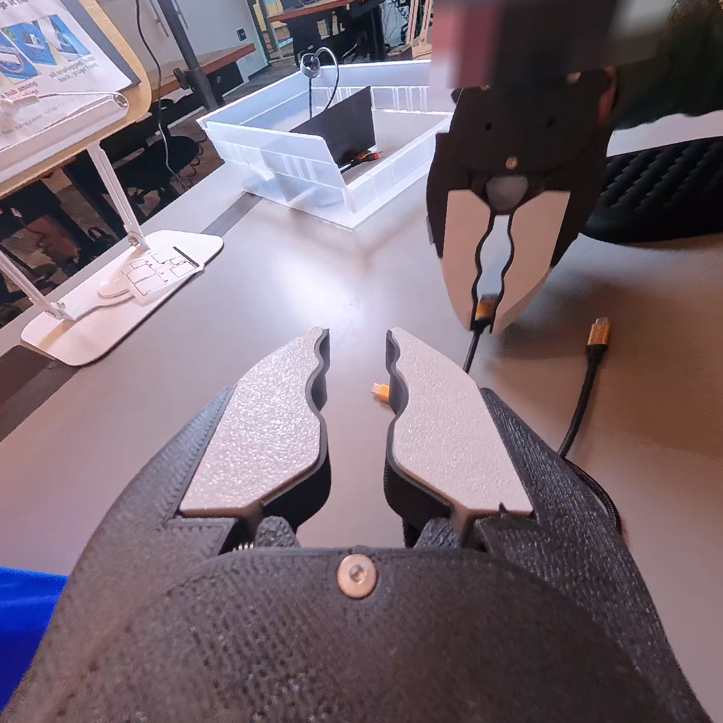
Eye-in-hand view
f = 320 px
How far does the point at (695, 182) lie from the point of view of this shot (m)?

About 0.27 m from the camera.

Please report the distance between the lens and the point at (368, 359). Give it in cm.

The camera is 26 cm from the point at (368, 359).

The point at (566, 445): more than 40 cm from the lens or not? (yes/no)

no

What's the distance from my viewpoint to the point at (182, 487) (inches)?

The camera is 3 in from the point at (182, 487).

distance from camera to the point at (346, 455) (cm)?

Estimated at 21 cm.

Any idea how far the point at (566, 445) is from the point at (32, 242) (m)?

It's about 1.96 m.

